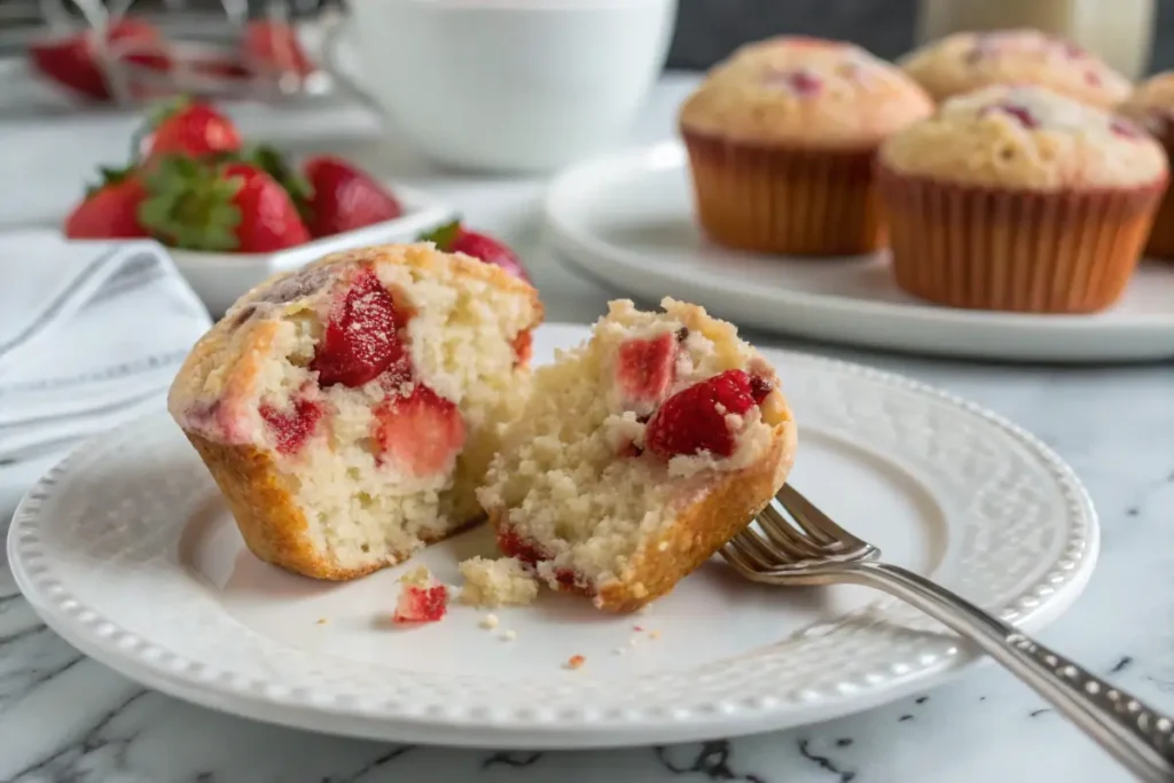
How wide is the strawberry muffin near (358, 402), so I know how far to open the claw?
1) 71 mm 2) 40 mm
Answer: 1) 71 mm
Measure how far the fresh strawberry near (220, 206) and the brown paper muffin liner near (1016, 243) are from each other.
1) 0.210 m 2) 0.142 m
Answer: 1) 0.210 m
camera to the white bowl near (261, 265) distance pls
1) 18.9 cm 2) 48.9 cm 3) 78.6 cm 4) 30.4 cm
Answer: 2) 48.9 cm
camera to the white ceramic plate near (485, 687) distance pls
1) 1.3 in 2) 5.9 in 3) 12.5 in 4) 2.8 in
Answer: 3) 12.5 in
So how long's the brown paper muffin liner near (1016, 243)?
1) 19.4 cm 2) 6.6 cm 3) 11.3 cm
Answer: 2) 6.6 cm
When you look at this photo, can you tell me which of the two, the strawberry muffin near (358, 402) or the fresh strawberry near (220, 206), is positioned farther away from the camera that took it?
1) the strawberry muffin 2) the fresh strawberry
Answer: 2) the fresh strawberry
